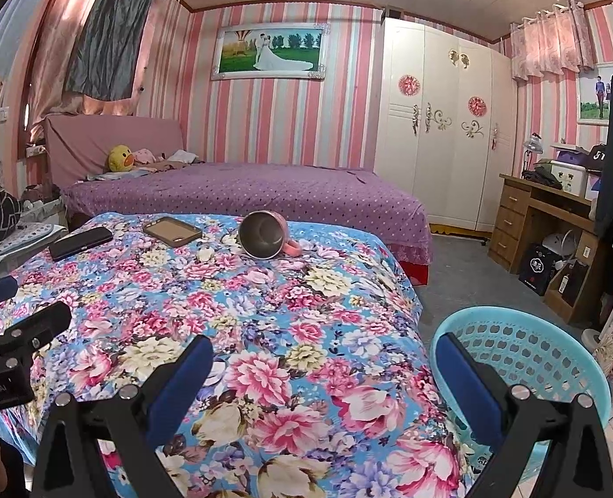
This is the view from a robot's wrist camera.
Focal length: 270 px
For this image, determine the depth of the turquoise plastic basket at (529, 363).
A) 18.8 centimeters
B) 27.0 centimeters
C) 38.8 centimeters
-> B)
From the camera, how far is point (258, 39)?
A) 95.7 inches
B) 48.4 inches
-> A)
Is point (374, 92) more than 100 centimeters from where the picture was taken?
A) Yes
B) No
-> A)
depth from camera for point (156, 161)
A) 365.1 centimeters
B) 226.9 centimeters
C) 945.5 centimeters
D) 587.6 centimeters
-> B)
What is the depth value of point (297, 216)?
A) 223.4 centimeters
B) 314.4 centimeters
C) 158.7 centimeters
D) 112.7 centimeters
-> D)
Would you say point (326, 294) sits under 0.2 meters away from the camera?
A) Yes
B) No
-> B)
